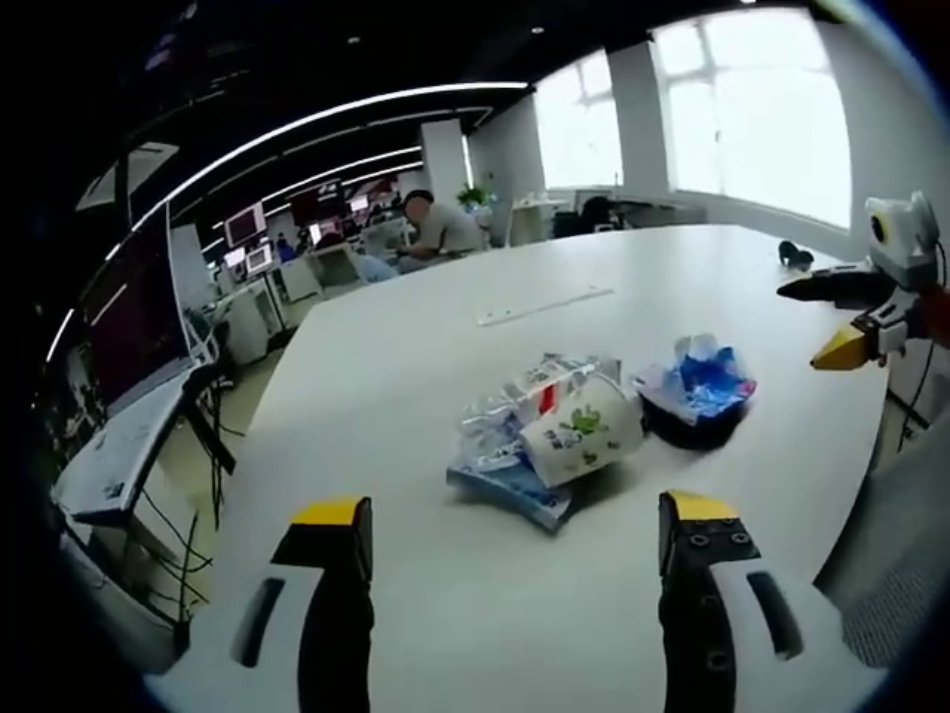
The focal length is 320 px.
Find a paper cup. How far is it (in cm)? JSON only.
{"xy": [591, 430], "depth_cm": 22.1}
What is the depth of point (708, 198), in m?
1.938
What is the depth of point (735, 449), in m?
0.242
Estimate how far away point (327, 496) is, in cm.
26.9
